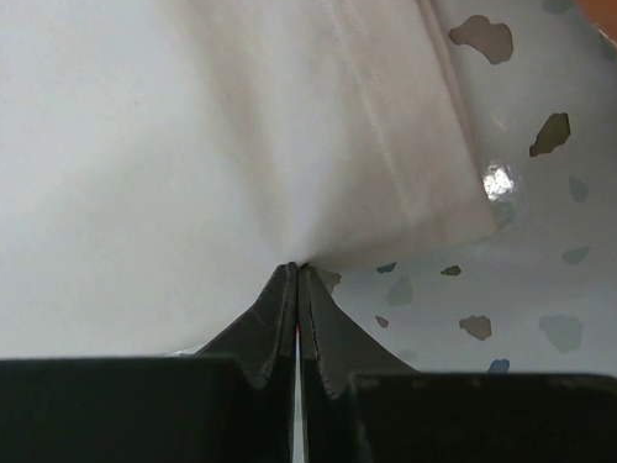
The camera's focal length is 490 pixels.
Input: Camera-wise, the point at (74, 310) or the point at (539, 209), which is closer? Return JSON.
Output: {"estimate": "point at (539, 209)"}
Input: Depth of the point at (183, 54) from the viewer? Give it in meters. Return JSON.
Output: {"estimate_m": 0.155}
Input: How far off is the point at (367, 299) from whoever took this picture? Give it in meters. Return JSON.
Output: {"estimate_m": 0.168}
